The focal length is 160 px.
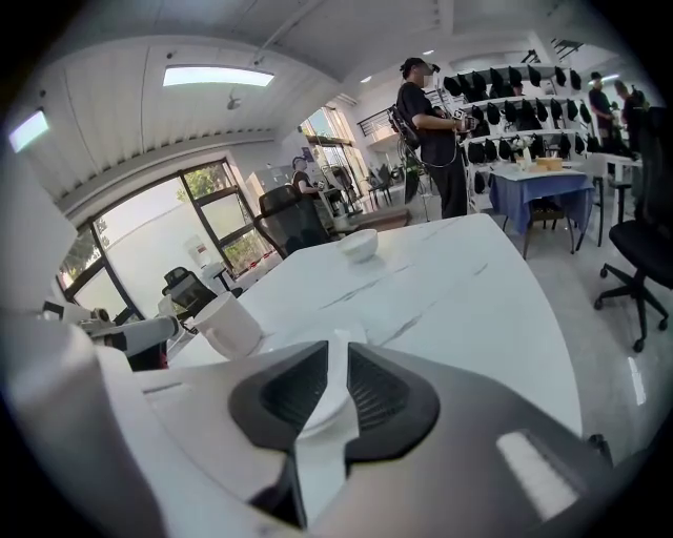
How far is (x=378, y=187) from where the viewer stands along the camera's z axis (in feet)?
9.740

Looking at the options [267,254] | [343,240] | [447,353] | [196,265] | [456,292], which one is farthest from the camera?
[267,254]

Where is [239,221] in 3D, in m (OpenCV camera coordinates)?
(-2.001, -0.876, 2.784)

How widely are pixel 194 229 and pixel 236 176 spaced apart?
1294 mm

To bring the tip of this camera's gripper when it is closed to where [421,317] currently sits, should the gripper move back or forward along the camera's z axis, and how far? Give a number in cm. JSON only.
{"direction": "forward", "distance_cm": 6.5}

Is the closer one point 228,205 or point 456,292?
point 456,292

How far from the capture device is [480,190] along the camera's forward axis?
147.5 centimetres

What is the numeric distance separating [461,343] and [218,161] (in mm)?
3967

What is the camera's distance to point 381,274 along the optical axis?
0.284 m

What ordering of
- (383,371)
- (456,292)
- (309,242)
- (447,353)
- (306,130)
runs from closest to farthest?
1. (383,371)
2. (447,353)
3. (456,292)
4. (309,242)
5. (306,130)

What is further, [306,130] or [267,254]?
[306,130]

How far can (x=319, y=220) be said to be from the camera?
51.46 inches

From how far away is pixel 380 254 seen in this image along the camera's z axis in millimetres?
350

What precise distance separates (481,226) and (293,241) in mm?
1180

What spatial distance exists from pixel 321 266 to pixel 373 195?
3476mm

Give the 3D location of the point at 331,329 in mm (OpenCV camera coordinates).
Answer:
(-12, 90, 214)

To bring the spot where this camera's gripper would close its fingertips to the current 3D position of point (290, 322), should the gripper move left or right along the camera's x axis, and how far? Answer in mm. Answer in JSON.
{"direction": "left", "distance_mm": 82}

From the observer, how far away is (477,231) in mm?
257

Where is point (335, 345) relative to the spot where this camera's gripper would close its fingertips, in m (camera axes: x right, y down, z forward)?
(0.002, 0.047, 0.079)

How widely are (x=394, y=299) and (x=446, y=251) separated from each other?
14.1cm

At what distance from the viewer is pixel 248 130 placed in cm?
238.6

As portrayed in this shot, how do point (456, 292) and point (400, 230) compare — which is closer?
point (456, 292)

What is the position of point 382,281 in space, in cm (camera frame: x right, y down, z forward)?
(7.2, 2.7, 26.7)

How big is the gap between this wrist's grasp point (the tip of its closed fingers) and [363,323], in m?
0.106

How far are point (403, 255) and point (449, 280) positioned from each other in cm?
11.8

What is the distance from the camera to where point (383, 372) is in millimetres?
66

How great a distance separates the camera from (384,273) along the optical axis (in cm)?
28.3
